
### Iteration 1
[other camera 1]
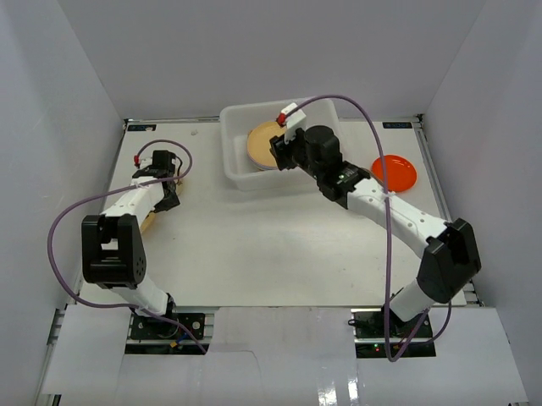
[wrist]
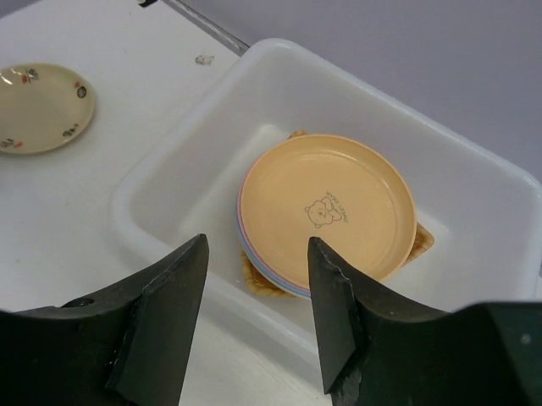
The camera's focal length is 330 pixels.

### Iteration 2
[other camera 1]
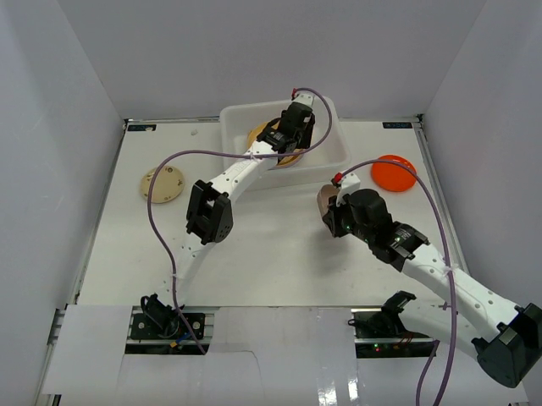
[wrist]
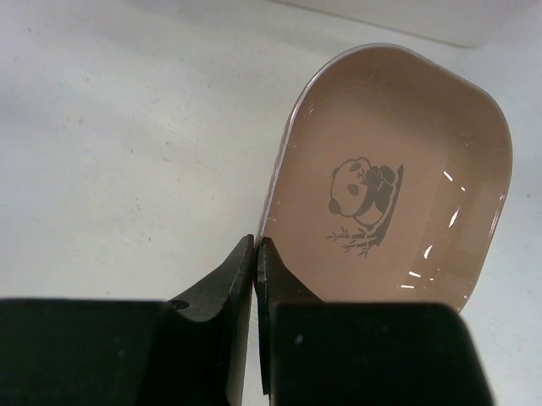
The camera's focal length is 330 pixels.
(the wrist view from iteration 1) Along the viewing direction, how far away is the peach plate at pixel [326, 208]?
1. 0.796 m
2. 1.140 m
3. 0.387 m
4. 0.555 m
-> 3
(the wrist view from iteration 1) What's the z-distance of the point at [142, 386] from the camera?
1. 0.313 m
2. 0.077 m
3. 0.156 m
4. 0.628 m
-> 2
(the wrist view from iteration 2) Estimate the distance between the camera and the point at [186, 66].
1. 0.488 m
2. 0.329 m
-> 2
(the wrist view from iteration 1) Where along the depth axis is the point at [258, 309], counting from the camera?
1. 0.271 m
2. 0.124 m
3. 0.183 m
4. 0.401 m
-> 1
